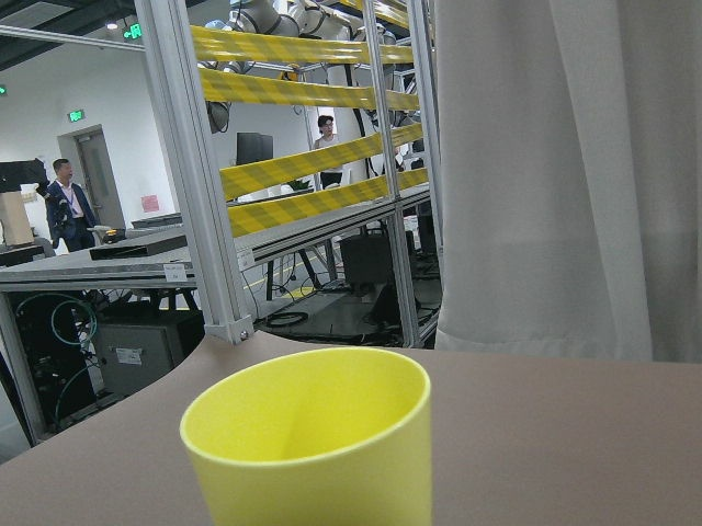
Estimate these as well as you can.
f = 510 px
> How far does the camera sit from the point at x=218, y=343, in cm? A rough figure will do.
around 47 cm
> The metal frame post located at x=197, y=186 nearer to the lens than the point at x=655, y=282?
yes
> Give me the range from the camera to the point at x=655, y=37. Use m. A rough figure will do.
around 0.76 m
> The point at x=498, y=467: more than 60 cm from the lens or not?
no
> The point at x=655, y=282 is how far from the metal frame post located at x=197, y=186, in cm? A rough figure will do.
around 75 cm
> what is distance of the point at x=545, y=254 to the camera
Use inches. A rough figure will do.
around 36 in
